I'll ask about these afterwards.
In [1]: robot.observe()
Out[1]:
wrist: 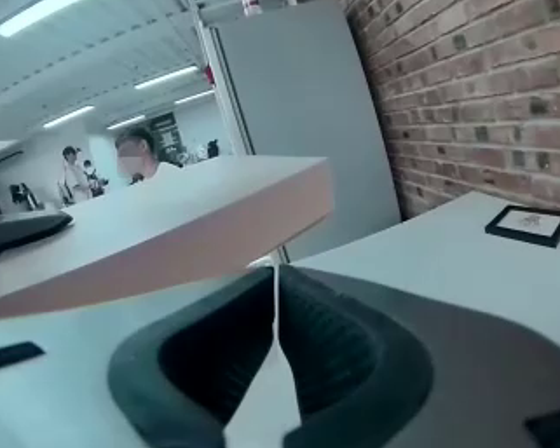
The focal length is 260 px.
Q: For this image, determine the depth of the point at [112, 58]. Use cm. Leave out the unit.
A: 285.3
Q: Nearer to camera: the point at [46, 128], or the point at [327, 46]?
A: point at [327, 46]
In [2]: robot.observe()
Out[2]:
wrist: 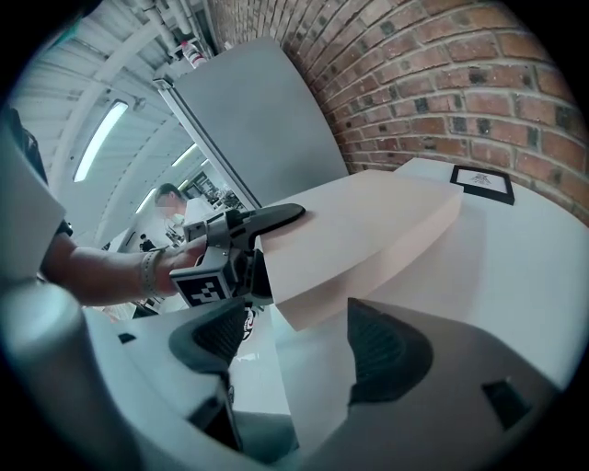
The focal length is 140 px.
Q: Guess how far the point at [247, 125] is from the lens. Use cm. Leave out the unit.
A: 48.3
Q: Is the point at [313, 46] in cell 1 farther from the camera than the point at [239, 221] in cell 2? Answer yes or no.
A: Yes.
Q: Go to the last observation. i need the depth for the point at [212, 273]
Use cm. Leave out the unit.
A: 11.5
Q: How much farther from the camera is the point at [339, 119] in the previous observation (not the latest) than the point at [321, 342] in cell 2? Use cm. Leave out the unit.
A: 73.4
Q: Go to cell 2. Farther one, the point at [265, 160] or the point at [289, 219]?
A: point at [265, 160]
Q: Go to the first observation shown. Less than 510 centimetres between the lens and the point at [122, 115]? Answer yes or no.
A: Yes.
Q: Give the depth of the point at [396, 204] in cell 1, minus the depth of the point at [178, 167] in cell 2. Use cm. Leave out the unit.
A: -214.0
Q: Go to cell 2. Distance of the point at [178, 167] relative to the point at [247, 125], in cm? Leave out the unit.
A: 446.4
